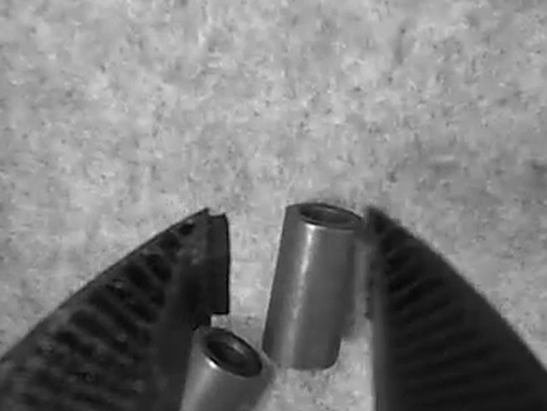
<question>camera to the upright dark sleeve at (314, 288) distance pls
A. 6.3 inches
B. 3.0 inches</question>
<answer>A.</answer>
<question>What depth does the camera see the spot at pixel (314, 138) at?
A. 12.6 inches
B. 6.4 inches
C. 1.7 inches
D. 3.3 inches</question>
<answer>B.</answer>
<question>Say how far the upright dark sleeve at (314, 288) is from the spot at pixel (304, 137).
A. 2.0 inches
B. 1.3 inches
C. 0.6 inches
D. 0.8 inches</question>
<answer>B.</answer>
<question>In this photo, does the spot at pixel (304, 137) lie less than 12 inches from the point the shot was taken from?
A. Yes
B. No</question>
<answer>A.</answer>
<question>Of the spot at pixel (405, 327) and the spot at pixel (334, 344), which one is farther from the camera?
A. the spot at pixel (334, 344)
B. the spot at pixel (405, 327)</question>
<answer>A.</answer>
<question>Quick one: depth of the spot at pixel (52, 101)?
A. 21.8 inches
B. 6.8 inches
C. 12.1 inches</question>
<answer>B.</answer>
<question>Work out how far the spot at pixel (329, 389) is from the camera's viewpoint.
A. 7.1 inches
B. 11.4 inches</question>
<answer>A.</answer>
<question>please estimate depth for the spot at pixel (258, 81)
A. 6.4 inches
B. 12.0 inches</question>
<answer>A.</answer>
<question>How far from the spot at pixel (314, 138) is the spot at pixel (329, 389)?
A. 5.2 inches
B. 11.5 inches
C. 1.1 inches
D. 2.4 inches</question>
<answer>D.</answer>
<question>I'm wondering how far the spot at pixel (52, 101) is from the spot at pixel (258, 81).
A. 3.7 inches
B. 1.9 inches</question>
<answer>B.</answer>
